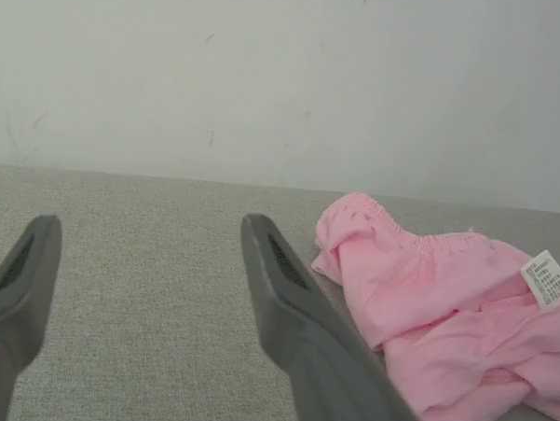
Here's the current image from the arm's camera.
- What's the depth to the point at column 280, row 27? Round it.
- Around 57 centimetres
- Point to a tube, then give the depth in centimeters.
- No tube in view
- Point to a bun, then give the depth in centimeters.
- Not in frame
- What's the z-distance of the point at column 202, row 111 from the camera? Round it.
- Around 60 centimetres
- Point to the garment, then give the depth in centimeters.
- column 468, row 324, 29 centimetres
